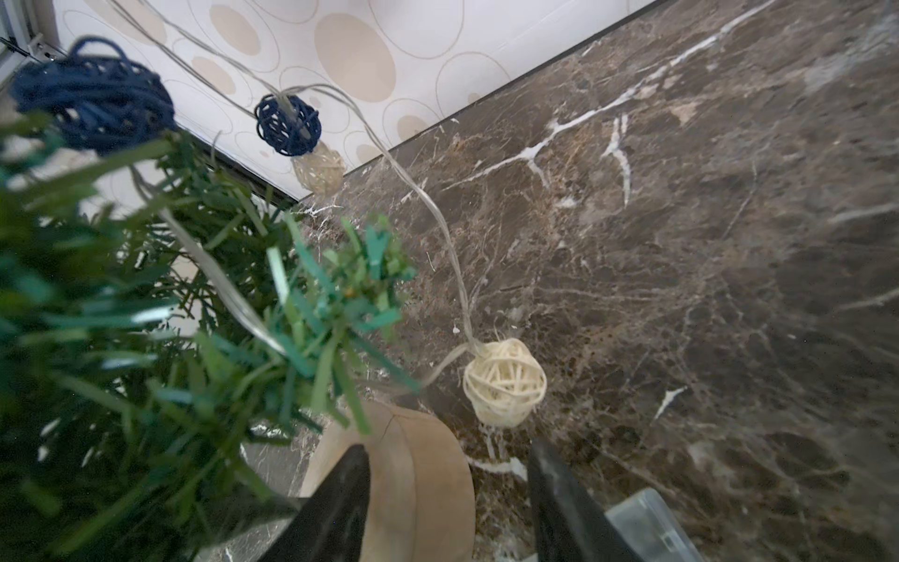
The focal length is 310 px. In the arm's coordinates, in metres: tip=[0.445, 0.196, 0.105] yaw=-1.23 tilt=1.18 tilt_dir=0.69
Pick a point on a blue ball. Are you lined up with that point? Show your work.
Blue ball: at (107, 100)
Going straight down, the gripper lands at: (569, 478)
Gap right in the picture ~ -0.027 m
Gap up in the picture ~ 0.069 m
Picture right, in the arm's axes = (cos(yaw), sin(yaw)) = (cos(-1.23), sin(-1.23)) = (0.334, -0.942)
Picture up, in the arm's axes = (-sin(yaw), cos(yaw)) = (0.942, 0.334)
Move = gap right * picture right + gap up * picture up = -0.027 * (0.334, -0.942) + 0.069 * (0.942, 0.334) = (0.056, 0.048) m
New position = tip + move = (0.445, 0.196) + (0.056, 0.048) = (0.501, 0.244) m
Distance to move = sqrt(0.056**2 + 0.048**2) = 0.074 m
Lined up (within 0.02 m)? 0.074 >= 0.02, so no
